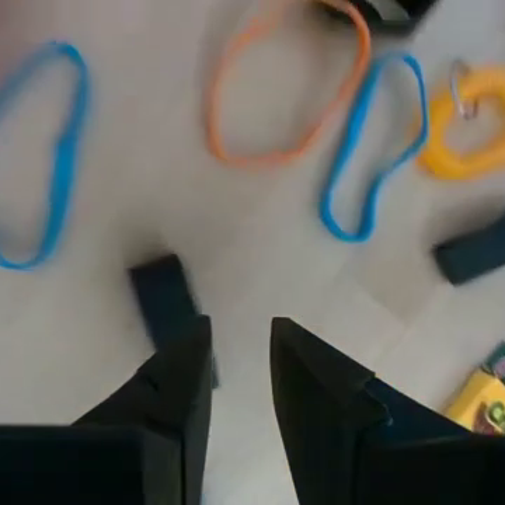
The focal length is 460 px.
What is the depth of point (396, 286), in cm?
19.8
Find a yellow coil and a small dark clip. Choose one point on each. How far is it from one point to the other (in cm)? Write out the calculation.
Yellow coil: at (479, 118), depth ≈ 19.1 cm
Small dark clip: at (160, 293), depth ≈ 16.3 cm
Offset across the image ≈ 15.1 cm
Depth offset = 19.1 − 16.3 = 2.8 cm
Straight-line distance = √(offset across the image² + depth offset²) = √(15.1² + 2.8²) = 15.4 cm
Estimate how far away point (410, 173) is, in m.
0.189
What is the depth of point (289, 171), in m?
0.176
